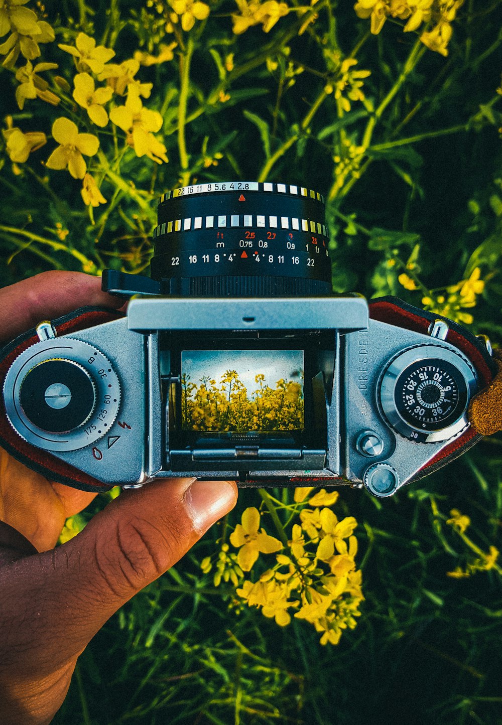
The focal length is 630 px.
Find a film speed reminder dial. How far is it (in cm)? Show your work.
Pixel: (427, 393)
Opposite edges: (410, 438), (444, 347)
Apparent size = sqrt((444 - 410)**2 + (438 - 347)**2) = 97 px
True size ~ 2.7 cm
Depth = focal length * true size / apparent size = 630 * 2.7 / 97 = 17.5 cm
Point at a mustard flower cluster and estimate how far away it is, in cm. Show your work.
Pixel: (298, 568)
Opposite edges: (230, 536), (362, 596)
Apparent size = sqrt((362 - 230)**2 + (596 - 536)**2) = 145 px
True size ~ 5.6 cm
Depth = focal length * true size / apparent size = 630 * 5.6 / 145 = 24.3 cm
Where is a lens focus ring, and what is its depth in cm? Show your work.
Pixel: (241, 241)
Opposite edges: (154, 239), (327, 242)
Apparent size = sqrt((327 - 154)**2 + (242 - 239)**2) = 173 px
True size ~ 5.0 cm
Depth = focal length * true size / apparent size = 630 * 5.0 / 173 = 18.2 cm
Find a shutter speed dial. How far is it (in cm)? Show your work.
Pixel: (57, 395)
Opposite edges: (19, 392), (95, 399)
Apparent size = sqrt((95 - 19)**2 + (399 - 392)**2) = 76 px
True size ~ 2.0 cm
Depth = focal length * true size / apparent size = 630 * 2.0 / 76 = 16.6 cm
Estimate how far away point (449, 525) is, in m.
0.282
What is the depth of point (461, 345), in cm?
18.0
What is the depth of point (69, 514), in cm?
27.0
